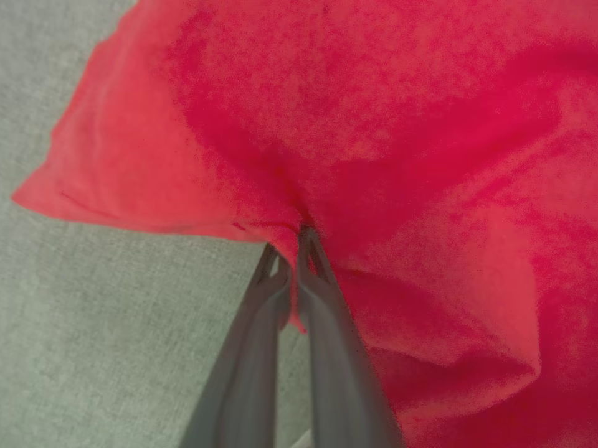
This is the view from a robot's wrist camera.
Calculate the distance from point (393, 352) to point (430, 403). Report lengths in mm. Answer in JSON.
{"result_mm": 19}
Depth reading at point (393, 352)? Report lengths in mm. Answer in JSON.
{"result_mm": 107}
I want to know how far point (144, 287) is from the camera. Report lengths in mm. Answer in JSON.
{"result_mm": 117}
